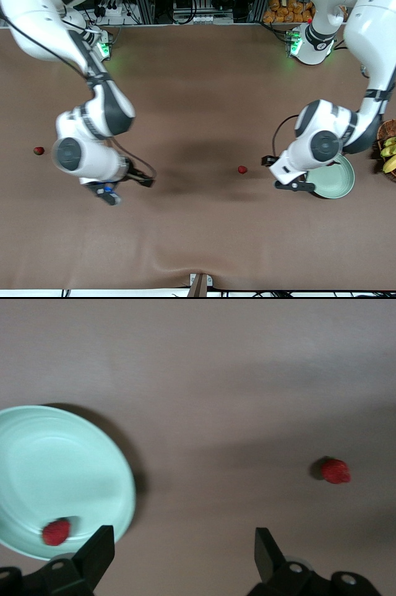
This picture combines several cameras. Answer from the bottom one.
From where this photo was taken, how far away is the plate located at [37, 454], in cm?

28.8

From where this photo was taken, how far away is the spot at [338, 503], in cm?

31.7

From where this photo was taken, how far away is the spot at [201, 384], in cm?

27.1

From where this photo was taken, how far away is the spot at [244, 472], in cm?

30.2

From where this photo was taken, how far away is the spot at [38, 467], in cm?

29.2

From where this photo was taken, how far away is the spot at [107, 453], in cm?

28.6

Tell me the distance from the viewpoint to the spot at [123, 393]. (in cm)

27.2

From where this photo was taken, how far away is the spot at [317, 443], in cm?

29.3

